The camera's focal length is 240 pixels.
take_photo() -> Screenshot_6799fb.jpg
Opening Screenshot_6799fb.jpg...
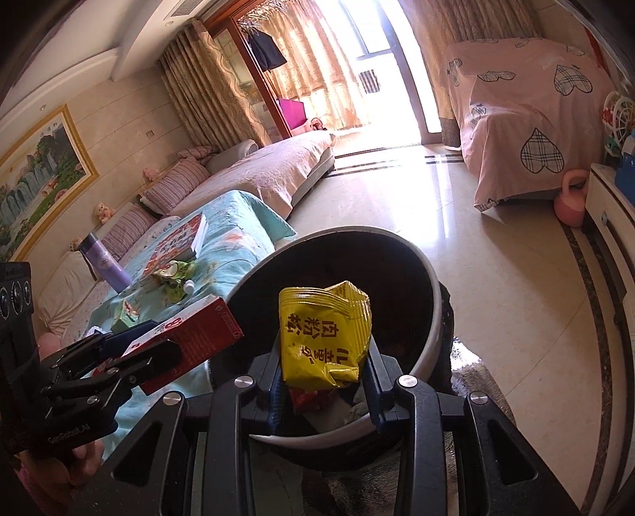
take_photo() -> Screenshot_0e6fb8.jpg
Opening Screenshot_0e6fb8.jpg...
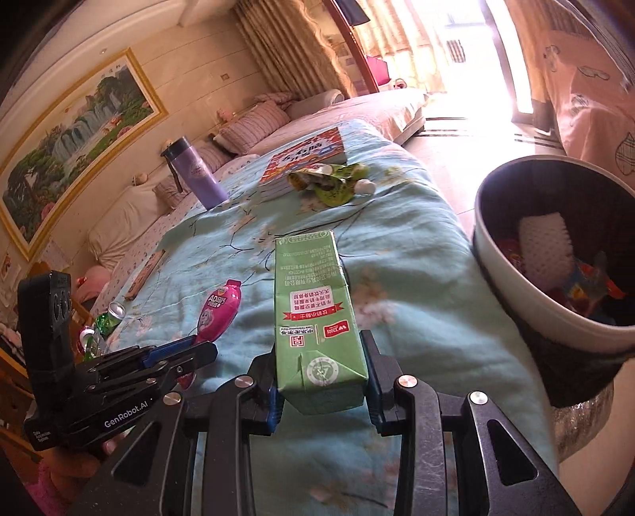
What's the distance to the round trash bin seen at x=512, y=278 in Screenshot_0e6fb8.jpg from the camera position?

10.9 cm

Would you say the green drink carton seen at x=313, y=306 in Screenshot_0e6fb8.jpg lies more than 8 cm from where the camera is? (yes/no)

yes

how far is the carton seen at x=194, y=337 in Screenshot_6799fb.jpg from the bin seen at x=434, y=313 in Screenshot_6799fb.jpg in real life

15.1 cm

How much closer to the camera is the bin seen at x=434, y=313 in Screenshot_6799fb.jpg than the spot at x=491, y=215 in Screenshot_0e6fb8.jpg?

4.2 cm

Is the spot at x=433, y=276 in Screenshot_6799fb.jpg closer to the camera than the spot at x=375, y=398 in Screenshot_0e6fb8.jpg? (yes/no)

no

